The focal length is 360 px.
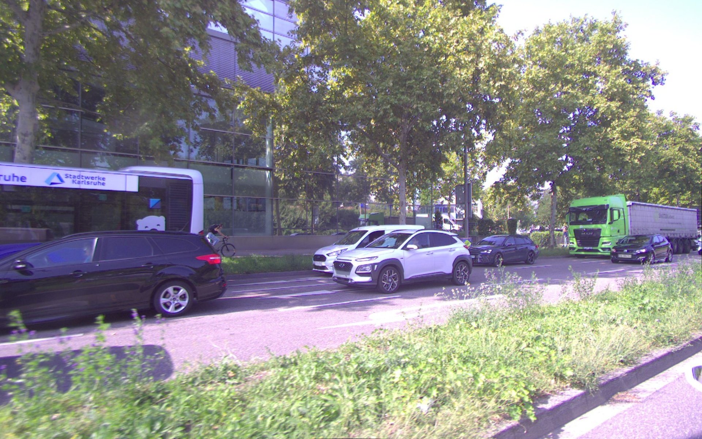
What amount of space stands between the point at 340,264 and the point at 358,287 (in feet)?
2.61

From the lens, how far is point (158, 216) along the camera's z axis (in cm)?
860

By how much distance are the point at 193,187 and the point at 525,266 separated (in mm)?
13258

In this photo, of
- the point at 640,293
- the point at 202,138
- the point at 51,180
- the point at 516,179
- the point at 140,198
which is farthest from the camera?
the point at 202,138

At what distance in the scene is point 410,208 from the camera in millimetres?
38592

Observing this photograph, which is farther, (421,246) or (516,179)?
(516,179)

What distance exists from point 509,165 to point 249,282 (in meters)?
22.5

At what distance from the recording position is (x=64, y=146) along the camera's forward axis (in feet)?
60.7

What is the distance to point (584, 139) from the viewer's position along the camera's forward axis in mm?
21612

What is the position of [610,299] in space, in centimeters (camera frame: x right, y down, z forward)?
(446, 128, 625)

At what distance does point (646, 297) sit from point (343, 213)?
6492 cm

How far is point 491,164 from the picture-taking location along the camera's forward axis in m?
27.7

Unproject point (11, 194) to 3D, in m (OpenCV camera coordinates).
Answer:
(-8.43, -0.67, 8.88)

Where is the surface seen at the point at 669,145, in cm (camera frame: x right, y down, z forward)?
(2719, -633, 3096)

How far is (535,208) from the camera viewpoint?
56.5 meters

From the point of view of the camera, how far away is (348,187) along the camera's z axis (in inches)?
1596

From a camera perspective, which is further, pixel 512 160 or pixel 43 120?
pixel 512 160

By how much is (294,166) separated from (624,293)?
15.9 metres

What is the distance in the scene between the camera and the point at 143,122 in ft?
36.3

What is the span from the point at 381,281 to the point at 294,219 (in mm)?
56806

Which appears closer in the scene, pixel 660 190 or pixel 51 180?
pixel 51 180

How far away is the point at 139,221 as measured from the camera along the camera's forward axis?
8382 millimetres

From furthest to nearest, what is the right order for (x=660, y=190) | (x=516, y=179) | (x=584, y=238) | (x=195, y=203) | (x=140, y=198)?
(x=660, y=190) → (x=516, y=179) → (x=584, y=238) → (x=140, y=198) → (x=195, y=203)
